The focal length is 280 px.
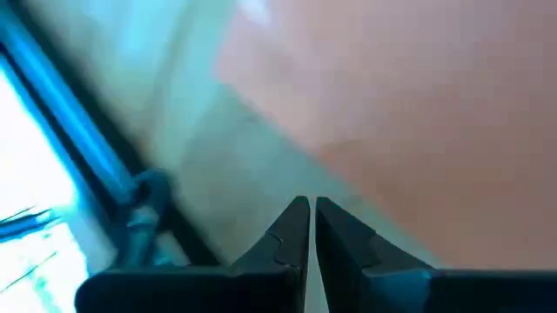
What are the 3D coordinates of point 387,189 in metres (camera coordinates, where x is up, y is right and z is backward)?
(-0.013, 0.046, -0.120)

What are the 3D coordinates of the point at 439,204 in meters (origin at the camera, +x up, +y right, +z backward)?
(-0.018, 0.063, -0.111)

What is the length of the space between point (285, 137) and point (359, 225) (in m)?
0.07

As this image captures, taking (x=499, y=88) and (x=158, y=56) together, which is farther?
(x=158, y=56)

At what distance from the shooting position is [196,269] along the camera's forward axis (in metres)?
0.04

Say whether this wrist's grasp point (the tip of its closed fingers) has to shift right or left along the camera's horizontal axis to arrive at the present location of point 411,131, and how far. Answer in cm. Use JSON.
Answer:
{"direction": "right", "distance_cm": 4.1}

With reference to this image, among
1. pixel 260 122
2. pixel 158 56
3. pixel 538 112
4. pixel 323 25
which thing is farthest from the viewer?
pixel 158 56

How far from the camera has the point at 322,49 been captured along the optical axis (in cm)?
12.2

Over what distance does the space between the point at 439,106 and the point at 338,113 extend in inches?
1.53

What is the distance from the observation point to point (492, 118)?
9.6cm

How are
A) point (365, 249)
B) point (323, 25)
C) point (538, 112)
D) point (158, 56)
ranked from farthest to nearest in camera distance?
point (158, 56) → point (323, 25) → point (538, 112) → point (365, 249)

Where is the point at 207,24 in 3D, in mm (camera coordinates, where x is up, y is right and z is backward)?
(73, -39, -152)

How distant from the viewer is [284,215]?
85mm

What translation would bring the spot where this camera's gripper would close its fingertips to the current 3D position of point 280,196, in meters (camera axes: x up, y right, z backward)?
(-0.001, -0.010, -0.041)

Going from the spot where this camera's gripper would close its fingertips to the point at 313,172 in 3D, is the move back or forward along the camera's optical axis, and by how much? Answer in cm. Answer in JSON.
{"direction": "forward", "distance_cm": 2.8}

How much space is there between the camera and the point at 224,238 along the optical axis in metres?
0.18

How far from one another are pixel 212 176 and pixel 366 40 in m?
0.12

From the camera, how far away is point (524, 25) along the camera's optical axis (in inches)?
3.42

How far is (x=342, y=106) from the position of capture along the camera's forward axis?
123mm

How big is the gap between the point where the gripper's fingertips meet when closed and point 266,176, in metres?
0.05

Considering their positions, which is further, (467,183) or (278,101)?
(278,101)

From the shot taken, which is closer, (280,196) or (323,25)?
(323,25)

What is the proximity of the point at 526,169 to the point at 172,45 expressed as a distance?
7.13 inches

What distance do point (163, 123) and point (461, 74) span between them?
0.557ft

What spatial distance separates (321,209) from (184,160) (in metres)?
0.12

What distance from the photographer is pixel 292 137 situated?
13.9 centimetres

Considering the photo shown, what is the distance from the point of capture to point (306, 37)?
0.408ft
